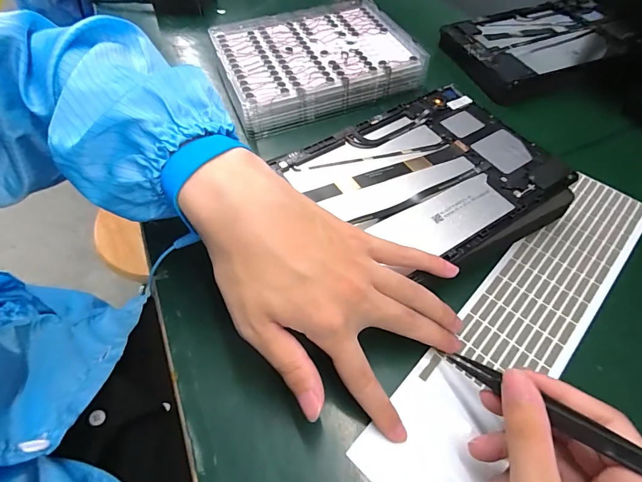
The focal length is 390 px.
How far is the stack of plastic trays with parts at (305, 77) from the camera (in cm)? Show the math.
Opposite edges: (237, 114), (428, 54)
Physical span ≈ 23.6 cm
Span in pixels = √((428 - 237)² + (114 - 54)²) = 200 px
Depth = focal length · physical span / span in pixels = 390 · 23.6 / 200 = 46.0 cm
